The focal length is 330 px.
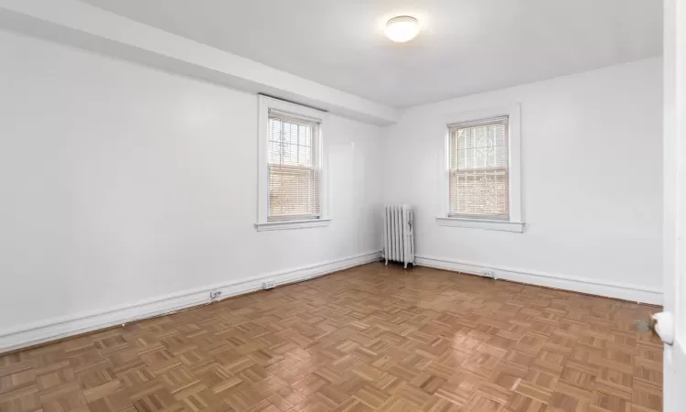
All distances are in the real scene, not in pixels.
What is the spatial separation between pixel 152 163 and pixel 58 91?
87 cm

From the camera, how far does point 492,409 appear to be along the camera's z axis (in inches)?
69.7

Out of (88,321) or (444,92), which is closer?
(88,321)

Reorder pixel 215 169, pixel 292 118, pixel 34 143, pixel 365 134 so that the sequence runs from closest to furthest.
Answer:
pixel 34 143 → pixel 215 169 → pixel 292 118 → pixel 365 134

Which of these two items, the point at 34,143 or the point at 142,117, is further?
the point at 142,117

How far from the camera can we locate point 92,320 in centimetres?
281

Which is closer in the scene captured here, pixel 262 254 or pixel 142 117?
pixel 142 117

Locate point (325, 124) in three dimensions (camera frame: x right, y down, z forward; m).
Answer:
(-0.26, -1.20, 4.88)

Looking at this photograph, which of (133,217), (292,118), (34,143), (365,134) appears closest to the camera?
(34,143)

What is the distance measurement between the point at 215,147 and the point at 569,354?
146 inches

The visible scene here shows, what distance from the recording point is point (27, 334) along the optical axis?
2.53 metres

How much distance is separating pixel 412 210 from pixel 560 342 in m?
3.11

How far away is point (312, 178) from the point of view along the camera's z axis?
4773 millimetres

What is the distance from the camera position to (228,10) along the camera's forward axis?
2658 millimetres

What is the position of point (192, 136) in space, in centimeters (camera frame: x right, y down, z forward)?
(-158, -73, 347)

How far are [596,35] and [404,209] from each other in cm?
307

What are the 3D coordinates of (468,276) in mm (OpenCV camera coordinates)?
(1815, 1010, 4766)

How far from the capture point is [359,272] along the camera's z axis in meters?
5.02

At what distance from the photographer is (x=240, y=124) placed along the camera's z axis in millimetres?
3879

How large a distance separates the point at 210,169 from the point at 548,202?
4.09 m

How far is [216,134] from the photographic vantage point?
3664 millimetres

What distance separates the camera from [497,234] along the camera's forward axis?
4602mm

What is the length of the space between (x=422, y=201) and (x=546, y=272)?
1994mm
